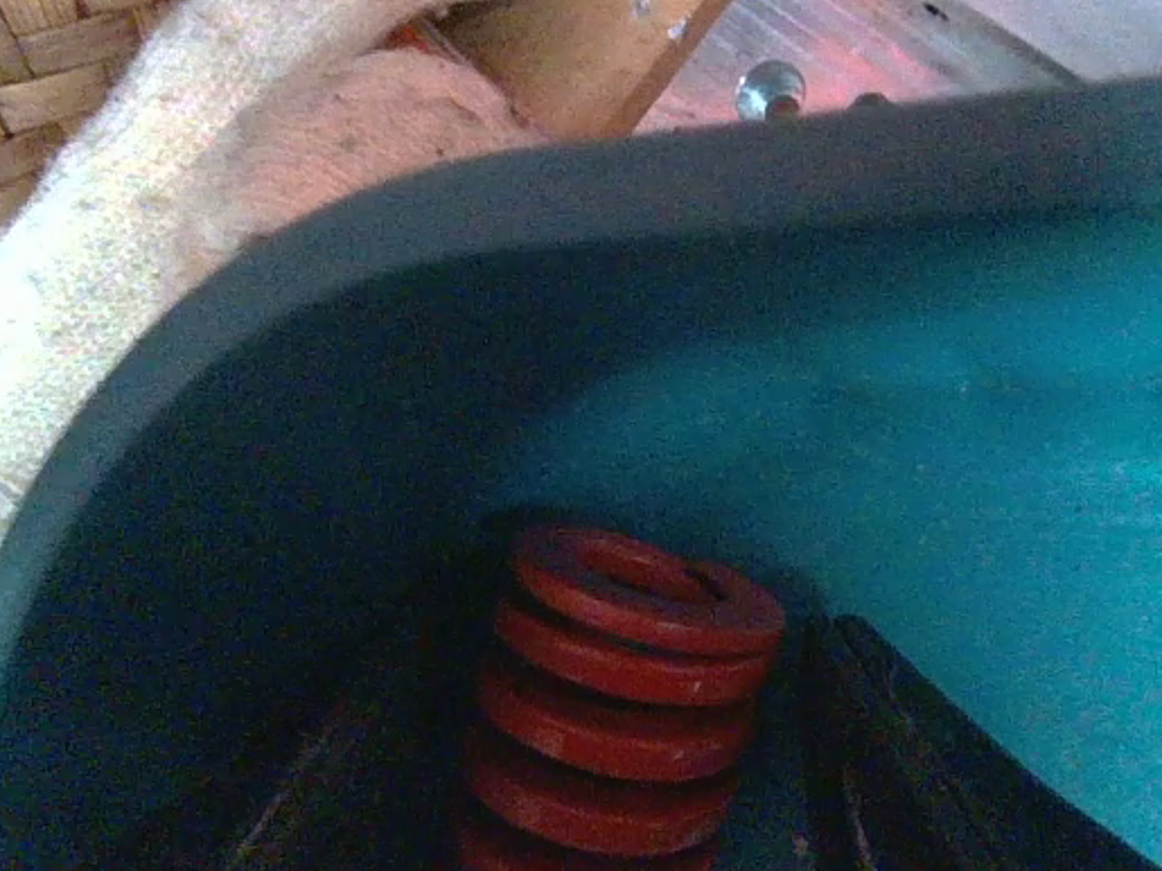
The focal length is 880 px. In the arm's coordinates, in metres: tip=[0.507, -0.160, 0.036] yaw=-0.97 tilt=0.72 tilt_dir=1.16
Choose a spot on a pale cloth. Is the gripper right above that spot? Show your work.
Pale cloth: at (249, 116)
Going straight down, the gripper lands at: (615, 656)
Offset right in the picture ~ -0.033 m
Offset up in the picture ~ 0.059 m
Picture right, in the arm's axes = (cos(yaw), sin(yaw)) = (cos(-0.97), sin(-0.97)) = (0.565, -0.825)
Picture up, in the arm's axes = (-sin(yaw), cos(yaw)) = (0.825, 0.565)
Move = offset right * picture right + offset up * picture up = -0.033 * (0.565, -0.825) + 0.059 * (0.825, 0.565) = (0.030, 0.061) m
Goal = tip + move = (0.507, -0.160) + (0.030, 0.061) = (0.537, -0.099) m
Distance to move = sqrt(0.030**2 + 0.061**2) = 0.068 m
Lined up (within 0.02 m)? 0.068 >= 0.02, so no
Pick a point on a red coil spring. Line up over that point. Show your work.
Red coil spring: at (630, 662)
Going straight down, the gripper lands at: (615, 656)
Offset right in the picture ~ 0.009 m
Offset up in the picture ~ 0.003 m
Picture right, in the arm's axes = (cos(yaw), sin(yaw)) = (cos(-0.97), sin(-0.97)) = (0.565, -0.825)
Picture up, in the arm's axes = (-sin(yaw), cos(yaw)) = (0.825, 0.565)
Move = offset right * picture right + offset up * picture up = 0.009 * (0.565, -0.825) + 0.003 * (0.825, 0.565) = (0.008, -0.006) m
Goal = tip + move = (0.507, -0.160) + (0.008, -0.006) = (0.515, -0.166) m
Distance to move = sqrt(0.008**2 + (-0.006)**2) = 0.010 m
Lined up to begin with (within 0.02 m)? 0.010 < 0.02, so yes
